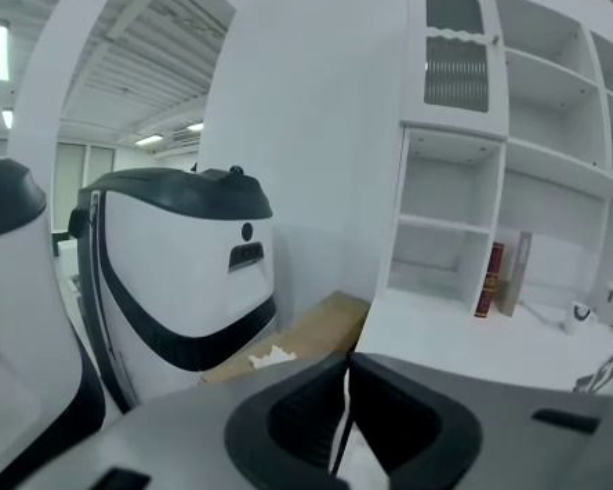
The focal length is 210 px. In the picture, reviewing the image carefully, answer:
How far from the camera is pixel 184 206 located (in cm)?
44.7

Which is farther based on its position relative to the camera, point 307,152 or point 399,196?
point 307,152

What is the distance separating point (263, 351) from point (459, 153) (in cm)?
80.5

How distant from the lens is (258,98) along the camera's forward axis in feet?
3.300

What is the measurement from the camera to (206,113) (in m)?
1.205

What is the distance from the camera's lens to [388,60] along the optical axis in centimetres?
69.0

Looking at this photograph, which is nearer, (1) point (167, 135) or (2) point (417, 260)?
(2) point (417, 260)

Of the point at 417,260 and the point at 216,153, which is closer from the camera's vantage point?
the point at 417,260

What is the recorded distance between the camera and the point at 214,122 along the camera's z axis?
3.842ft

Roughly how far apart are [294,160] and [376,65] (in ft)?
1.883

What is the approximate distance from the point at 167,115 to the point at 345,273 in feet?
15.534

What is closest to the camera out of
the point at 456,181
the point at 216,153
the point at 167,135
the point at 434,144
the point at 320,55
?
the point at 434,144

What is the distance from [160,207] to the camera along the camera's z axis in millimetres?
423

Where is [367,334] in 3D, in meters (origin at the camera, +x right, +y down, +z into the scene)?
(0.127, 0.194, 0.410)

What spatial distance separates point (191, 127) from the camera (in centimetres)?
376.1

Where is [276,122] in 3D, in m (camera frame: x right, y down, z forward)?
(-0.164, -0.611, 0.969)

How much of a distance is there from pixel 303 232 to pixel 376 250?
344 millimetres

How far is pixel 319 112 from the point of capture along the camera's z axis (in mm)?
863

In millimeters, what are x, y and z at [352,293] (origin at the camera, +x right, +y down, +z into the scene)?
(199, 214, 883)

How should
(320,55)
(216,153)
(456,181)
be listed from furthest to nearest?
(216,153), (320,55), (456,181)

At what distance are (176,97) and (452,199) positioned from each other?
4274mm

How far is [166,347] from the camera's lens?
1.470 ft

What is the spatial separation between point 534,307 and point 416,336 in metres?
0.605
